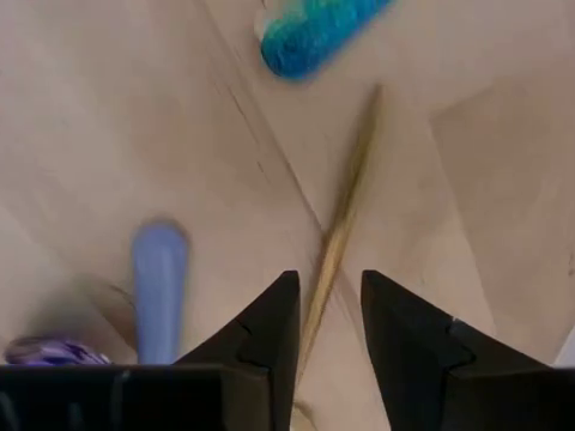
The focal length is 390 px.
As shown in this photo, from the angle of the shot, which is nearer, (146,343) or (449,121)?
(449,121)

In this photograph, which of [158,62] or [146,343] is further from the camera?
[146,343]

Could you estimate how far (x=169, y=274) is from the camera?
0.142 meters

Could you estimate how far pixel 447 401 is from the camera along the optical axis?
0.195 feet

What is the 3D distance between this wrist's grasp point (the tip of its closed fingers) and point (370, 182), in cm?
3.9

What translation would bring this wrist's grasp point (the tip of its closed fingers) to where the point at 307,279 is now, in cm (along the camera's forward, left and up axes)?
(3.7, 0.7, -0.5)

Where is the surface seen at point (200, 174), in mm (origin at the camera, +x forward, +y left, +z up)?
(127, 28, 13)

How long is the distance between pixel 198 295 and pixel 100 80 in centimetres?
8.0

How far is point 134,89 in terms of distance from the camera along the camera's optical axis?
11.6 cm

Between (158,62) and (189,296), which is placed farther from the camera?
(189,296)

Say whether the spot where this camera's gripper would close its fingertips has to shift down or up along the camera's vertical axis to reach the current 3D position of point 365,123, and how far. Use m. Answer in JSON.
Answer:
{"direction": "up", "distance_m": 0.048}

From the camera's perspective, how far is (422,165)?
5.00 inches

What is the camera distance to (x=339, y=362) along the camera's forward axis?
0.164 m

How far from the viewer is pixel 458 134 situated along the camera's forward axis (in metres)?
0.122

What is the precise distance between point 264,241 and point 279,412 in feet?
0.252

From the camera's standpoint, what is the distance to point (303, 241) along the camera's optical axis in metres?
0.139

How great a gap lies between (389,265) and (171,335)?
0.294 feet

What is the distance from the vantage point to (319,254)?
5.55 inches

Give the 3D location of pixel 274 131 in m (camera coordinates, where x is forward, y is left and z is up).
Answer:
(0.121, 0.004, 0.026)

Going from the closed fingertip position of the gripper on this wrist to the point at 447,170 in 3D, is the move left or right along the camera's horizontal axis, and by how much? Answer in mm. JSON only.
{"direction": "right", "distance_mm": 39}

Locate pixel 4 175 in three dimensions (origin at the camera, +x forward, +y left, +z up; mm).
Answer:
(127, 91, 13)

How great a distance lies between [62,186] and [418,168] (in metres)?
0.117

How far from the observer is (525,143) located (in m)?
0.124

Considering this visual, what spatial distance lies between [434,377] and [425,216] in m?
0.080

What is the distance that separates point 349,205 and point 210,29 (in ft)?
0.226
